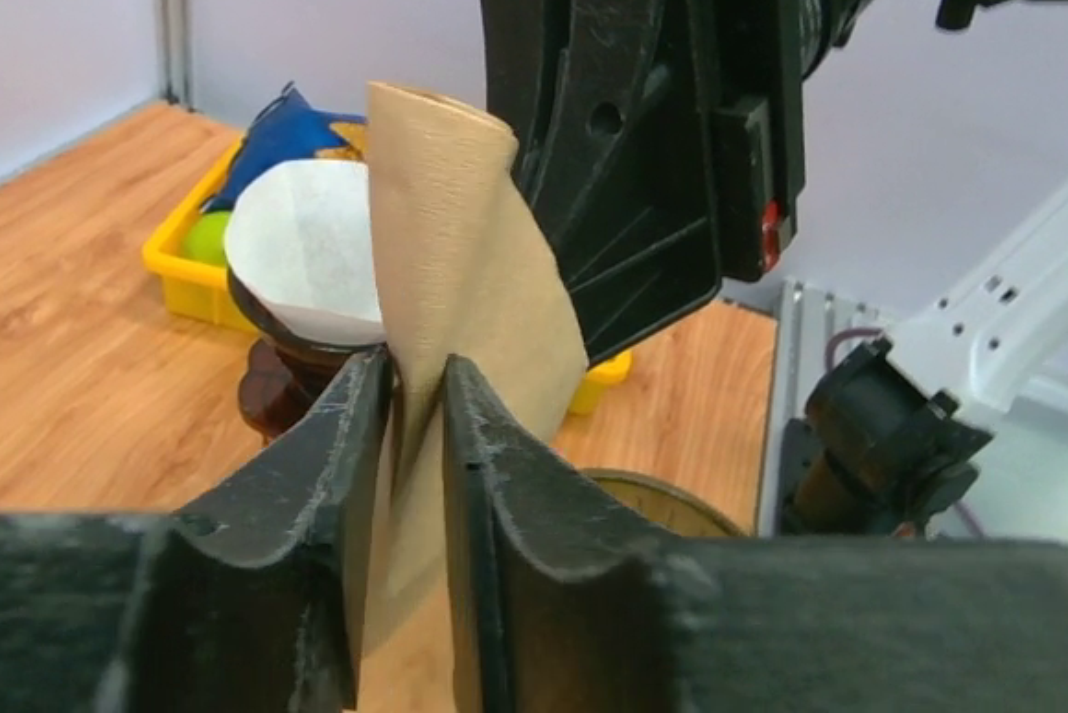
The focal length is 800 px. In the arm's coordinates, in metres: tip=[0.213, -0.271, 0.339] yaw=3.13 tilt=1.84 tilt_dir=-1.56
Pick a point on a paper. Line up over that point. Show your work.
Paper: pixel (459, 251)
Spot straight below the gripper: (408, 371)
Gap right in the picture ≈ 0.006 m
Gap up in the picture ≈ -0.005 m, ignoring height (the point only appears above the landing spot because of the viewpoint)
Picture right, in the arm's axes = (cos(yaw), sin(yaw)) = (cos(3.13), sin(3.13)) = (-1.000, 0.012)
Picture up, in the arm's axes = (-sin(yaw), cos(yaw)) = (-0.012, -1.000)
Move = gap right · picture right + gap up · picture up = 0.006 · (-1.000, 0.012) + (-0.005) · (-0.012, -1.000) = (-0.006, 0.005) m
Target = tip + move = (0.213, -0.271) + (-0.006, 0.005) = (0.207, -0.266) m
Length of the move = √((-0.006)² + 0.005²) = 0.008 m
Lined up already (within 0.02 m)? 0.008 < 0.02, so yes
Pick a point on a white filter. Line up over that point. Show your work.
White filter: pixel (306, 244)
Spot straight below the gripper: (408, 371)
Gap right in the picture ≈ -0.037 m
Gap up in the picture ≈ 0.178 m
Picture right, in the arm's axes = (cos(yaw), sin(yaw)) = (cos(3.13), sin(3.13)) = (-1.000, 0.012)
Picture up, in the arm's axes = (-sin(yaw), cos(yaw)) = (-0.012, -1.000)
Move = gap right · picture right + gap up · picture up = -0.037 · (-1.000, 0.012) + 0.178 · (-0.012, -1.000) = (0.035, -0.178) m
Target = tip + move = (0.213, -0.271) + (0.035, -0.178) = (0.248, -0.449) m
Length of the move = √(0.035² + (-0.178)²) = 0.181 m
Lined up already (within 0.02 m)? 0.181 ≥ 0.02, so no
